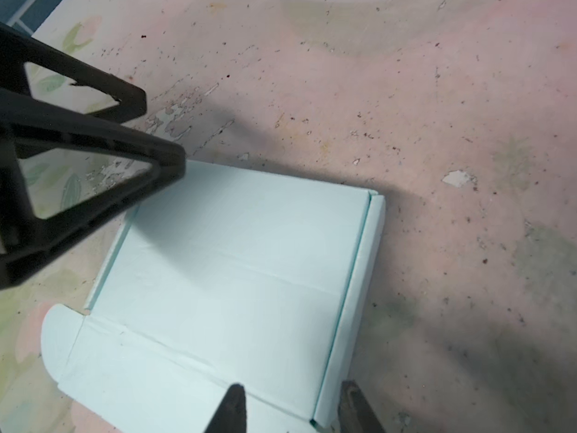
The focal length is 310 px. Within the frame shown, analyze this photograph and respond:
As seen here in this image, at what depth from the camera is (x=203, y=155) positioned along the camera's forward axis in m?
0.26

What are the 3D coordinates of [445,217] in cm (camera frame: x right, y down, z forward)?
(9.1, 0.0, 18.2)

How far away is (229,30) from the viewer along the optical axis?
308 millimetres

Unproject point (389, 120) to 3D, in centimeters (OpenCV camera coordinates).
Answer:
(6.9, -6.1, 21.7)

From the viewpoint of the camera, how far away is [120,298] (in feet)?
0.59

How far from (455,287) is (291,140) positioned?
141 mm

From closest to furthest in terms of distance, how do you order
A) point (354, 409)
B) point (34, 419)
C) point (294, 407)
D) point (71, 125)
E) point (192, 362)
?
point (354, 409) < point (71, 125) < point (294, 407) < point (192, 362) < point (34, 419)

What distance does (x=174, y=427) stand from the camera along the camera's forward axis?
5.75 inches

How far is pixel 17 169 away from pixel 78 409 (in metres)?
0.18

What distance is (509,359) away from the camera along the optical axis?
0.15 metres

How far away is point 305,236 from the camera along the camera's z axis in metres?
0.16

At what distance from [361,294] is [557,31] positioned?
0.685ft

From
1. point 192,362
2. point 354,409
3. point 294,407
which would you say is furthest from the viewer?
point 192,362

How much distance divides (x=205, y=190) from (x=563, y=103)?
21.8 centimetres

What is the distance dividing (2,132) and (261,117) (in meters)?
0.18

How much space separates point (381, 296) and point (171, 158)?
5.09 inches

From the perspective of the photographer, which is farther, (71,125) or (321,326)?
(321,326)

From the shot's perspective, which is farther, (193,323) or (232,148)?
(232,148)

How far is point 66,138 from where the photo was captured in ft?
0.36

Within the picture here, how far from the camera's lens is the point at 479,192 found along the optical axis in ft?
0.60

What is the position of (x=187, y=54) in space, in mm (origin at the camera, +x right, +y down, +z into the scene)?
(-102, -152, 315)

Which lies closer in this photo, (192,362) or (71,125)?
(71,125)

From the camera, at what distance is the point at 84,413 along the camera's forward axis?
209 millimetres
